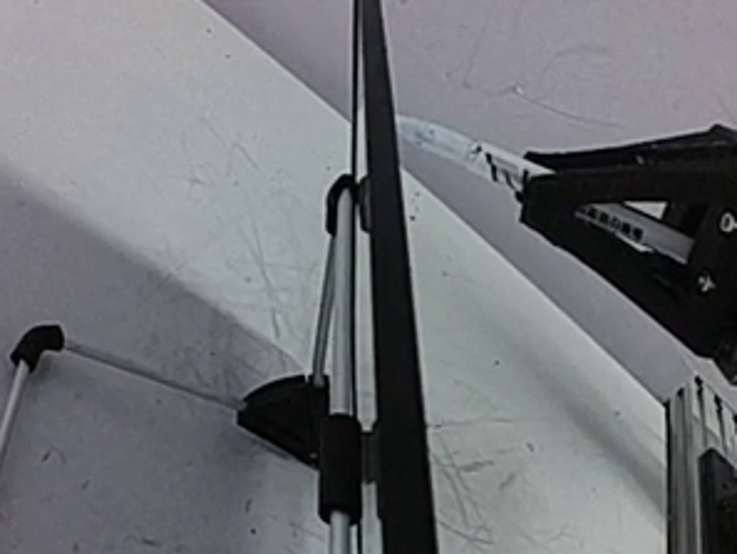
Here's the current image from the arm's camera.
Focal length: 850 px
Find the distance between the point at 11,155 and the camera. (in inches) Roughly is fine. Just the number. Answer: 16
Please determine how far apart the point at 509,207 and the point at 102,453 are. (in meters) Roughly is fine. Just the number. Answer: 0.48
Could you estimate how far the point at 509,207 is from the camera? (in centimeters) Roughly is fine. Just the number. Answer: 72
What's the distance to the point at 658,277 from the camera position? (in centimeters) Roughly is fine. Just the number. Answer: 26
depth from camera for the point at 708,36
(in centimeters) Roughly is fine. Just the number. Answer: 64
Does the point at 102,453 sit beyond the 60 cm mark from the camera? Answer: no
